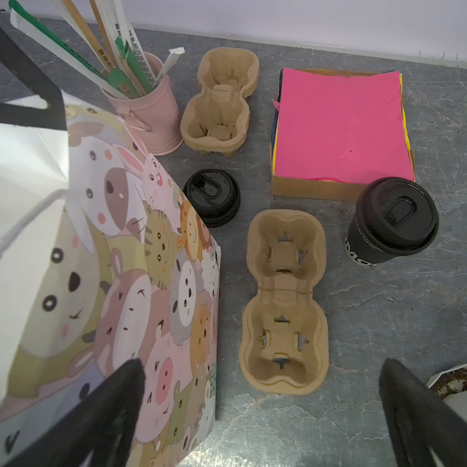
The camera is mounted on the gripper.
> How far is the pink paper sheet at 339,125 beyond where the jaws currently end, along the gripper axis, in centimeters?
To be level with the pink paper sheet at 339,125, the gripper must still advance 38.8 centimeters.
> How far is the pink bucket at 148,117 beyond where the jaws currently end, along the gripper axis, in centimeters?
To be level with the pink bucket at 148,117, the gripper must still advance 35.5 centimeters.
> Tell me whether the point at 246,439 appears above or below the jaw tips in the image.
In the image, the point at 246,439 is below the jaw tips.
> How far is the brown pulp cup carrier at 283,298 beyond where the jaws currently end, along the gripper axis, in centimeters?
To be level with the brown pulp cup carrier at 283,298, the gripper must still advance 19.9 centimeters.
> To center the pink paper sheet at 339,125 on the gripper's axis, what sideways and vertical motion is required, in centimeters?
To center the pink paper sheet at 339,125 on the tool axis, the gripper moves 12.7 centimeters right and 3.5 centimeters up.
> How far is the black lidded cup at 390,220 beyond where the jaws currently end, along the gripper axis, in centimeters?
To be level with the black lidded cup at 390,220, the gripper must still advance 20.1 centimeters.
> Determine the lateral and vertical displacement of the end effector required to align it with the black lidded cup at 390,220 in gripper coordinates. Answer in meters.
In the gripper's own frame, pointing the fingers straight at the black lidded cup at 390,220 calls for a shift of 0.143 meters right and 0.036 meters down.
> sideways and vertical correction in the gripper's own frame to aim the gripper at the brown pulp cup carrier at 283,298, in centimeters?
In gripper coordinates, pointing the fingers straight at the brown pulp cup carrier at 283,298 calls for a shift of 2.9 centimeters right and 13.7 centimeters down.
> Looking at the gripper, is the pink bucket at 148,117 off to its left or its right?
Relative to the end effector, the pink bucket at 148,117 falls on the left.
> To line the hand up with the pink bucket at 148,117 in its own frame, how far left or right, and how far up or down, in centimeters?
The in-plane displacement from the gripper axis to the pink bucket at 148,117 amounts to 16.8 centimeters left and 5.0 centimeters up.
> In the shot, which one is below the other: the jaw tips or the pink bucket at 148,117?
The jaw tips appear below the pink bucket at 148,117 in the shot.
